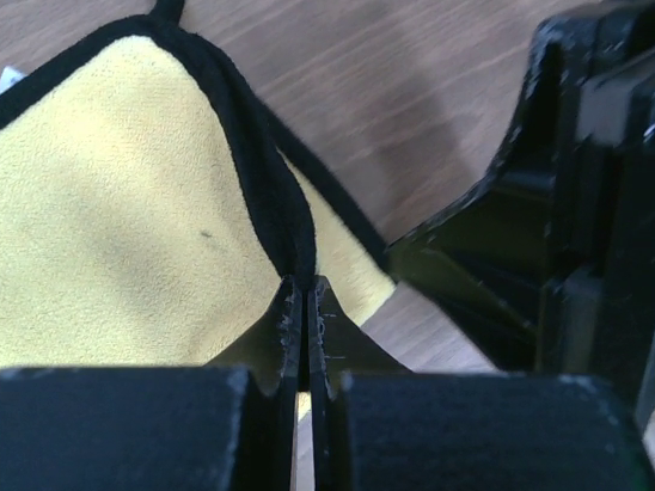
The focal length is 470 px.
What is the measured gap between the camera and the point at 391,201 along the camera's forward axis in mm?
203

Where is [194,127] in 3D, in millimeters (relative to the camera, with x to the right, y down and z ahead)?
(-51, -46, 176)

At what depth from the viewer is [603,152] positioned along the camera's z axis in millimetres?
81

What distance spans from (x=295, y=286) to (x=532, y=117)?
73 millimetres

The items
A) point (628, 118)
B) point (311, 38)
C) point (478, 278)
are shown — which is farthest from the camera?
point (311, 38)

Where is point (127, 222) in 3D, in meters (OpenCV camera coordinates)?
(-0.075, -0.009, 0.172)

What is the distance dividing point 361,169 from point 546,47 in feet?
0.39

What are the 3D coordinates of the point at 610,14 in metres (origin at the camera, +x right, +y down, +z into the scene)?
(0.047, -0.038, 0.078)

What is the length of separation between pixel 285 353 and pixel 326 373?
0.044 ft

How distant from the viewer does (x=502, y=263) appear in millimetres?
131

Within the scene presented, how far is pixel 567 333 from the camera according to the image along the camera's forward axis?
101 mm

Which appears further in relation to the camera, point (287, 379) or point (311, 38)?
point (311, 38)

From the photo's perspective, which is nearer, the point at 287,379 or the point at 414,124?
the point at 287,379

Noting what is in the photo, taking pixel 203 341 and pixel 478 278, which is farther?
pixel 203 341

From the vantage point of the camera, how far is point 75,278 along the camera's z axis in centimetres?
16.8

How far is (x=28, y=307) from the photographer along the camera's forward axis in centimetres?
16.4

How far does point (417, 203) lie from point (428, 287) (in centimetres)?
5.2

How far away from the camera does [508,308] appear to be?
13.1 cm

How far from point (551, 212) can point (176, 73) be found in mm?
144

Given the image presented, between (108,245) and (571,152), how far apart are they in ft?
0.50

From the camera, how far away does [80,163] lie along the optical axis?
16.9 centimetres

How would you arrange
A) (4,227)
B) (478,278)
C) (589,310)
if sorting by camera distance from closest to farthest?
(589,310) → (478,278) → (4,227)

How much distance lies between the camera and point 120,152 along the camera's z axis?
0.17 m
